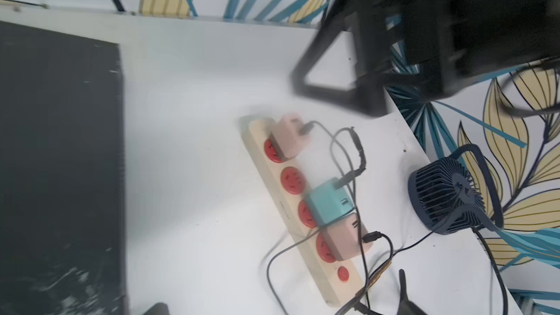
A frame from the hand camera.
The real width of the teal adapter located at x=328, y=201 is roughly 49 mm.
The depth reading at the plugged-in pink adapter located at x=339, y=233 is 269 mm.
